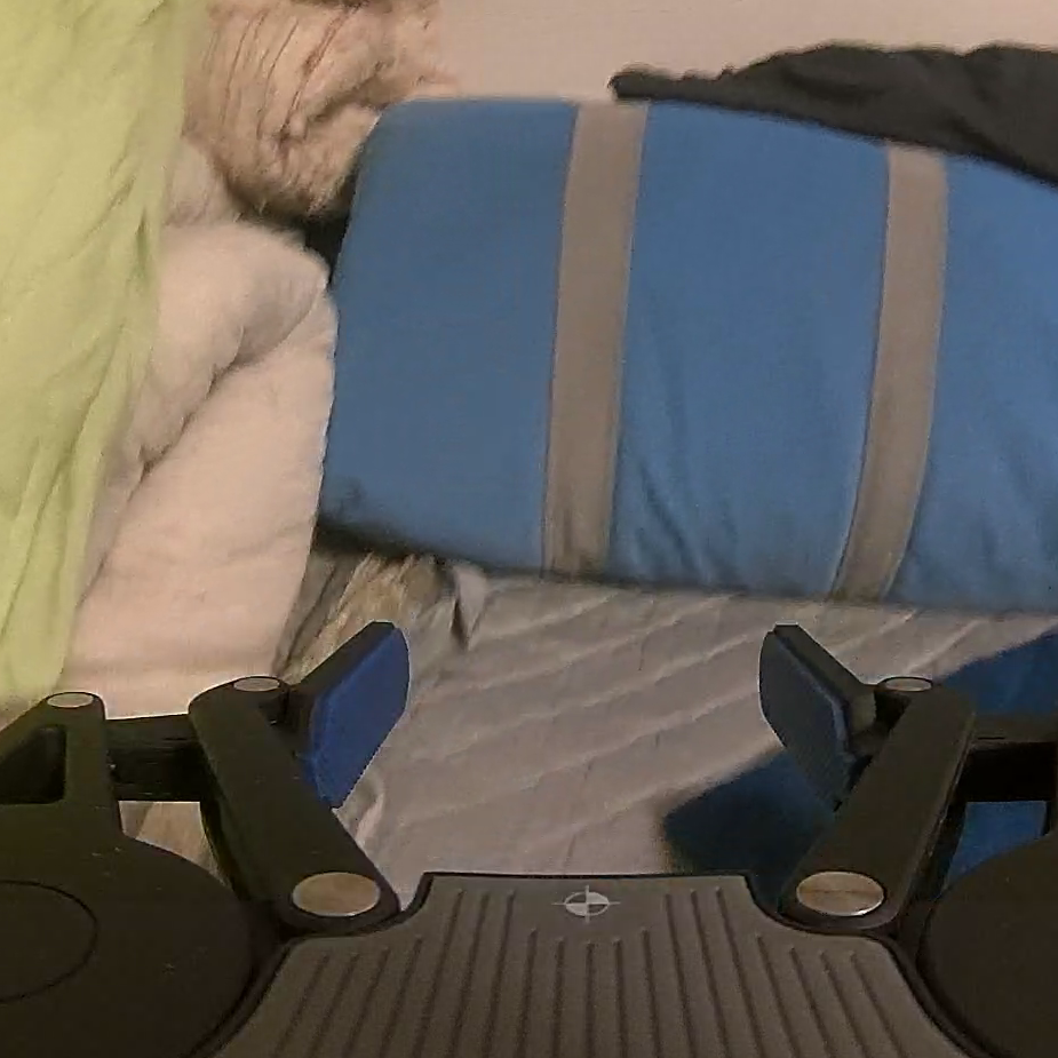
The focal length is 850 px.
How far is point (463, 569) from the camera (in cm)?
52.1
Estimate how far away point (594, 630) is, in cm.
50.6
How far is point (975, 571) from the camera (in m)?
0.494
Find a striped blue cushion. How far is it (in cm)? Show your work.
Position in the image: (825, 364)
Opposite edges: (714, 586), (749, 116)
Size in the image = √((749 - 714)² + (586 - 116)²) = 471 px
Real size ≈ 29.6 cm
Depth = focal length · real size / size in the image = 850 · 29.6 / 471 = 53.4 cm
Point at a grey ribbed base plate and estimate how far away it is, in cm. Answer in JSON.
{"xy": [565, 1025], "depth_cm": 4.6}
